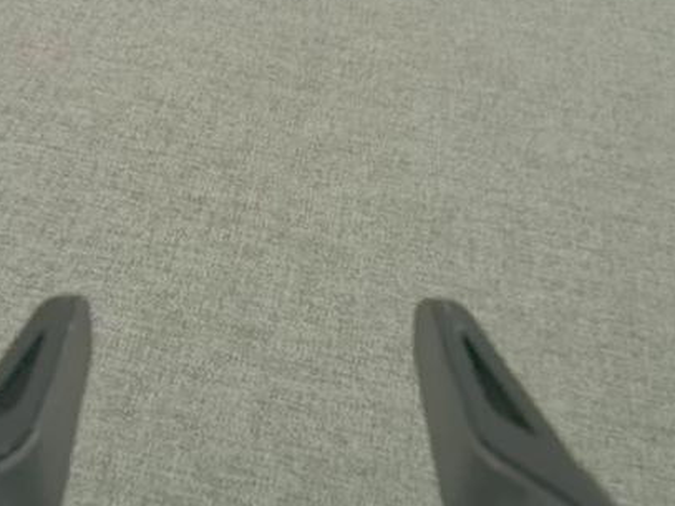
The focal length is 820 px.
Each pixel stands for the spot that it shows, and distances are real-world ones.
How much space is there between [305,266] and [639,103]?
138mm

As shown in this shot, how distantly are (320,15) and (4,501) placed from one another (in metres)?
0.238

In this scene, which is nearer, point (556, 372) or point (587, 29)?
point (556, 372)

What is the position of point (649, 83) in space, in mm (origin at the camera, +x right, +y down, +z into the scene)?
(103, -57, 286)

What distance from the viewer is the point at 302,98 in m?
0.247

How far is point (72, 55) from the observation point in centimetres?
24.3

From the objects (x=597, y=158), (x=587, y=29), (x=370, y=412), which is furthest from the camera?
(x=587, y=29)

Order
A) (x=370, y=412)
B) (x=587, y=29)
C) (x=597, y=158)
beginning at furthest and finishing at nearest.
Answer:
(x=587, y=29) > (x=597, y=158) > (x=370, y=412)

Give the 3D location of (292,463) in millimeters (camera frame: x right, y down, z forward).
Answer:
(-9, 43, 166)

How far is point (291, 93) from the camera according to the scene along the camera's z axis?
0.247 m

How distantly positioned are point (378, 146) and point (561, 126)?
6.1cm

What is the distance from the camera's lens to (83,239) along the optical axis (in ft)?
0.633

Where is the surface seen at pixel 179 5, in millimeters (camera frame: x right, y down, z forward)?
(-54, -85, 274)

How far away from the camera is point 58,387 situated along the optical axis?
0.084m

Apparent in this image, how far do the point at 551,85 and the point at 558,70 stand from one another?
12 millimetres

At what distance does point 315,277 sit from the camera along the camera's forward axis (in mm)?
199

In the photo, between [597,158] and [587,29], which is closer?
[597,158]

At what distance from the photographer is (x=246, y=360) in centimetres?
17.9

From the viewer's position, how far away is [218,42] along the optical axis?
261 millimetres

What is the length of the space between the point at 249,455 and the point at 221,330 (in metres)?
0.031

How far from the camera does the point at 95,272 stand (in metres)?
0.188

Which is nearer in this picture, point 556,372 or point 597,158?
point 556,372

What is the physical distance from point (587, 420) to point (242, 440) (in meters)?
0.077
